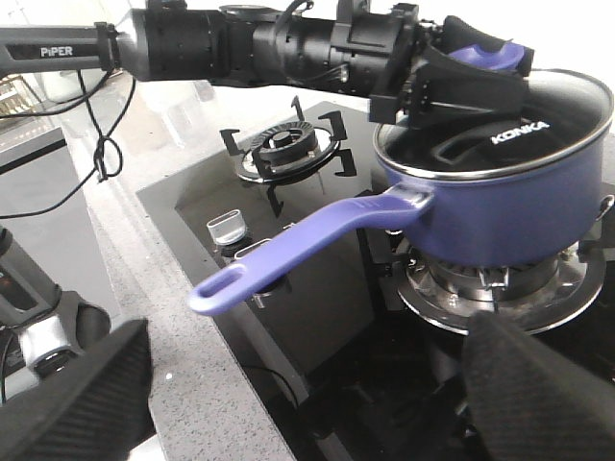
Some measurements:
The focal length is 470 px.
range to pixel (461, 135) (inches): 12.8
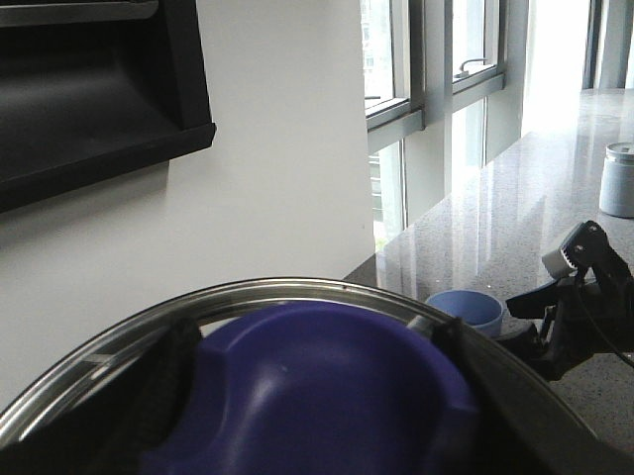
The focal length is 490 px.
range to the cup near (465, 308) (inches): 22.4
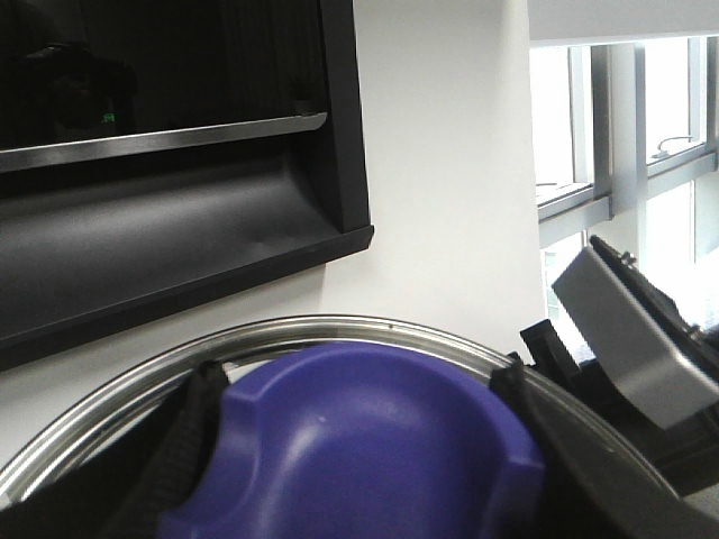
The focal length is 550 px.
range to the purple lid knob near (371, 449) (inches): 3.6
